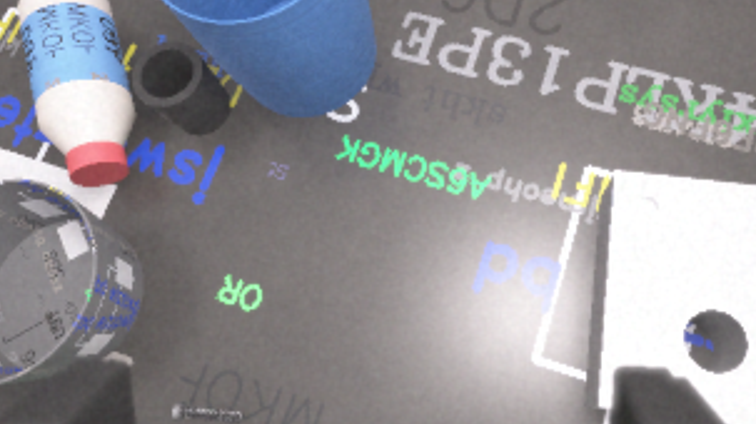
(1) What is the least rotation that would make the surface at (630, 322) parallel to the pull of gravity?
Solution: 90°
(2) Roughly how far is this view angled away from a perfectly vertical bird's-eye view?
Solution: 18°
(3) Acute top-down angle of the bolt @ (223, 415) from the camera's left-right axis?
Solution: 7°
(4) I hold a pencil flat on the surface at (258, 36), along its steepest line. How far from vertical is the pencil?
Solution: 0°
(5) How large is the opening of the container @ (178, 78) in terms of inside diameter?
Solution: 30 millimeters
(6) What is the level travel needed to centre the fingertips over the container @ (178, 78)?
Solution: 237 millimeters
